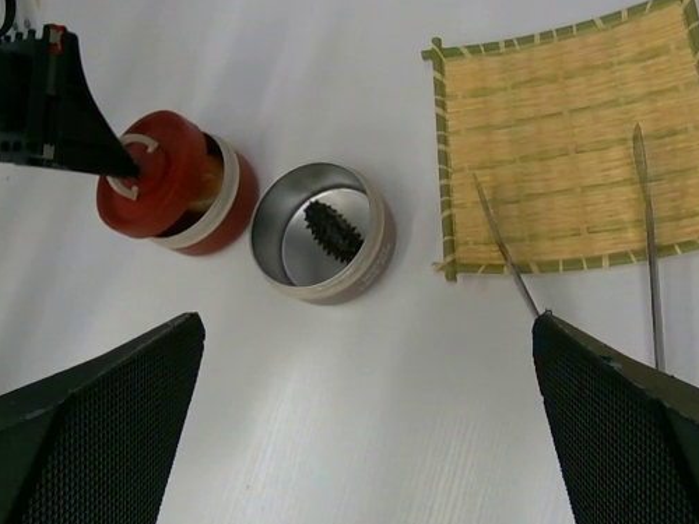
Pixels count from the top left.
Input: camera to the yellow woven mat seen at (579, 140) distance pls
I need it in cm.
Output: 41.7 cm.
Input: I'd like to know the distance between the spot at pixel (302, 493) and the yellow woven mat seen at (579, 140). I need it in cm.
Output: 35.1 cm.
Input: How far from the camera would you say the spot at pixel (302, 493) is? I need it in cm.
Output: 43.1 cm.
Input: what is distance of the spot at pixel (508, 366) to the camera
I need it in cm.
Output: 39.6 cm.
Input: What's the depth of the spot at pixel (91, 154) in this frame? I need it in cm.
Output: 42.6 cm.
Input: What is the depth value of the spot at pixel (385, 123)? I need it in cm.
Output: 49.8 cm.
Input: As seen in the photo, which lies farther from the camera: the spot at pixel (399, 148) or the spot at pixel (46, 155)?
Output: The spot at pixel (399, 148).
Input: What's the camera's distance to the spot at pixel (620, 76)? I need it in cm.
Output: 41.7 cm.
